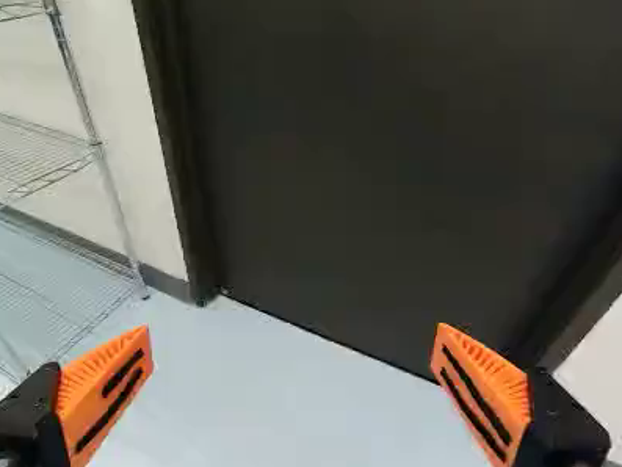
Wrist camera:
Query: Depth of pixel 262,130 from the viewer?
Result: About 79.2 cm
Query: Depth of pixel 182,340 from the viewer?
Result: About 106.3 cm
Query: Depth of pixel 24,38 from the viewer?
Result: About 80.7 cm
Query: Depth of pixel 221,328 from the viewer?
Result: About 110.9 cm
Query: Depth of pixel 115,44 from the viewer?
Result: About 72.5 cm
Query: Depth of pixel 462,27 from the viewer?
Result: About 57.2 cm
